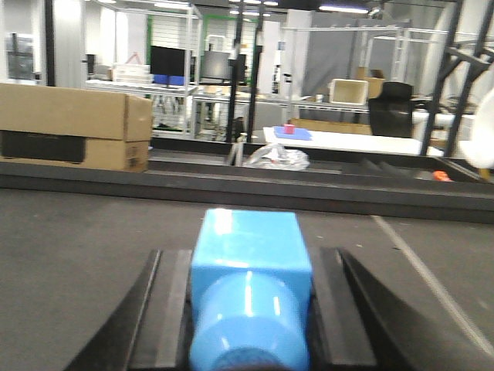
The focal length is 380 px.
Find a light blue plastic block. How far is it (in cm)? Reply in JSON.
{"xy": [248, 244], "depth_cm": 10.0}
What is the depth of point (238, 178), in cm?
126.4
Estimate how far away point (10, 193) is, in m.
1.025
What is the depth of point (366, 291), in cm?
9.1
